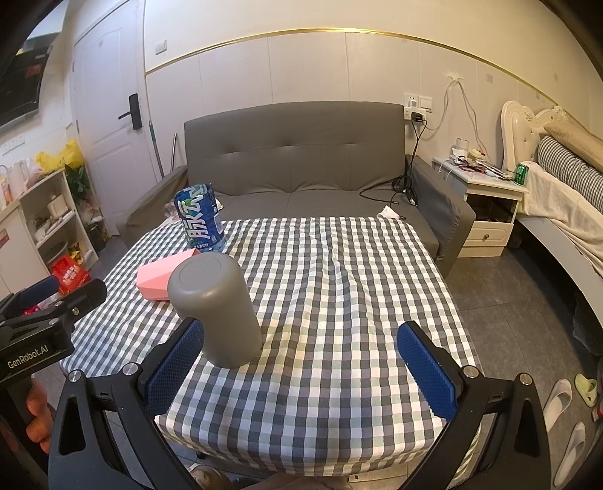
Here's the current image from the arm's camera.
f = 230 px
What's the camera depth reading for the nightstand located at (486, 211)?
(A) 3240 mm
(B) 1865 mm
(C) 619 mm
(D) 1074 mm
D
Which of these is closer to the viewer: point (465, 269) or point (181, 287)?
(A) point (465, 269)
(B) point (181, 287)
B
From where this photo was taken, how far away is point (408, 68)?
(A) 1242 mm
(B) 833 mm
B
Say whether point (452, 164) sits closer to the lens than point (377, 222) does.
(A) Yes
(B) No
B
